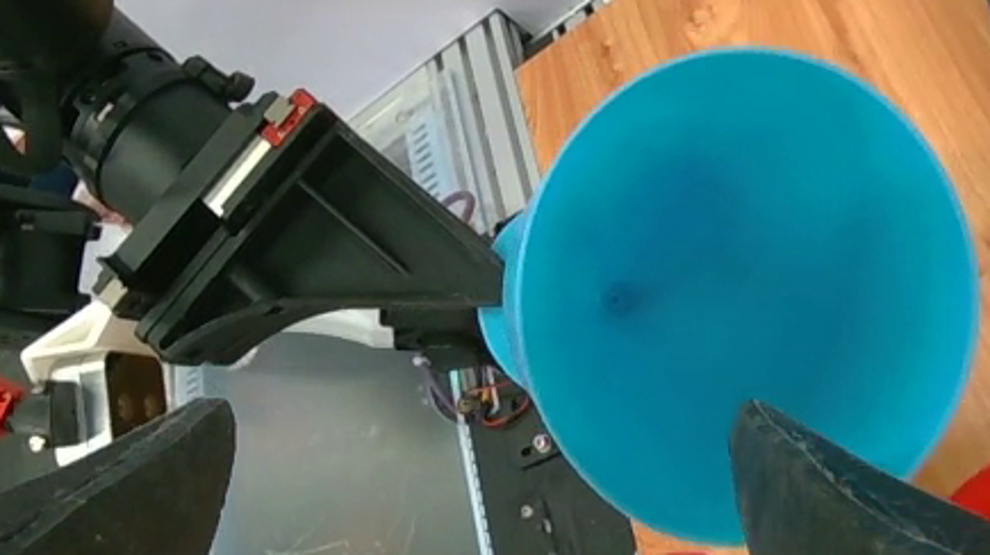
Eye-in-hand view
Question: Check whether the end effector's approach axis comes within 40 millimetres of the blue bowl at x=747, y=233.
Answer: no

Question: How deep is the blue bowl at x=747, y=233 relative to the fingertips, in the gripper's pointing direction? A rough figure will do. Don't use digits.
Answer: fifty-six millimetres

